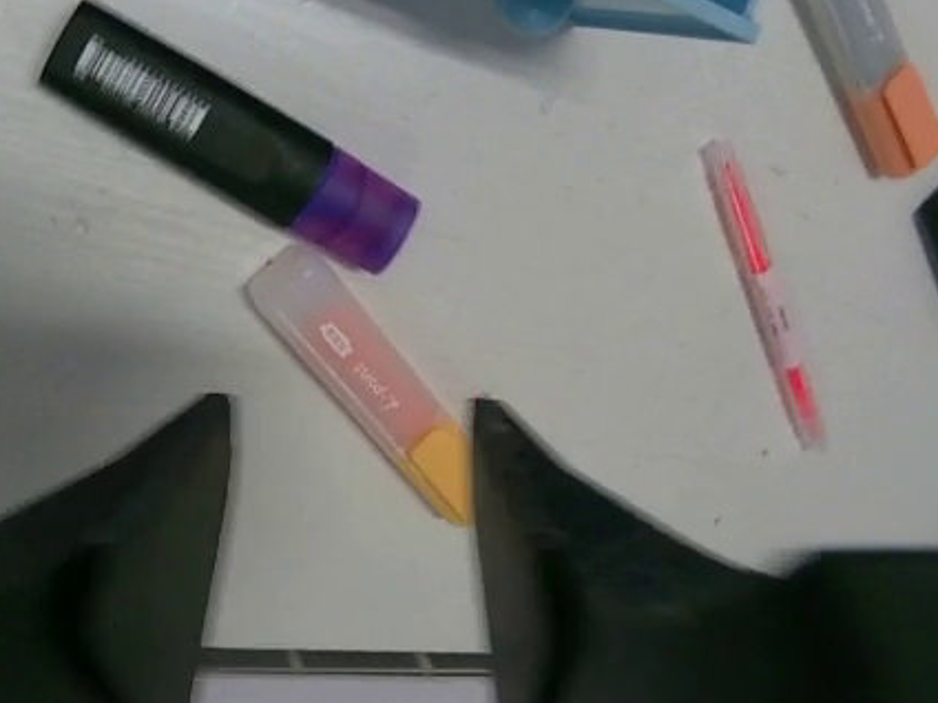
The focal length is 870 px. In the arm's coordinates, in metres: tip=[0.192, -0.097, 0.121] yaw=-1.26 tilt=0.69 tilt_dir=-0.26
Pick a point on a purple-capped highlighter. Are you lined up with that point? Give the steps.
Purple-capped highlighter: at (147, 89)
Spot straight below the gripper: (203, 261)
Offset right in the image ≈ -0.014 m
Offset up in the image ≈ 0.049 m
Image right, in the arm's axes = (cos(yaw), sin(yaw)) = (cos(-1.26), sin(-1.26)) = (0.306, -0.952)
Image up, in the arm's axes = (-sin(yaw), cos(yaw)) = (0.952, 0.306)
Move = offset right · image right + offset up · image up = -0.014 · (0.306, -0.952) + 0.049 · (0.952, 0.306) = (0.042, 0.028) m
Target = tip + move = (0.192, -0.097) + (0.042, 0.028) = (0.234, -0.069) m
Length of the move = √(0.042² + 0.028²) = 0.050 m
Lined up (within 0.02 m)? 0.050 ≥ 0.02, so no
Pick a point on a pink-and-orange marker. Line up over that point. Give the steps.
Pink-and-orange marker: at (742, 226)
Spot straight below the gripper: (203, 261)
Offset right in the image ≈ 0.189 m
Offset up in the image ≈ -0.003 m
Image right, in the arm's axes = (cos(yaw), sin(yaw)) = (cos(-1.26), sin(-1.26)) = (0.306, -0.952)
Image up, in the arm's axes = (-sin(yaw), cos(yaw)) = (0.952, 0.306)
Move = offset right · image right + offset up · image up = 0.189 · (0.306, -0.952) + (-0.003) · (0.952, 0.306) = (0.055, -0.181) m
Target = tip + move = (0.192, -0.097) + (0.055, -0.181) = (0.247, -0.278) m
Length of the move = √(0.055² + (-0.181)²) = 0.189 m
Lined up to begin with (within 0.02 m)? 0.189 ≥ 0.02, so no
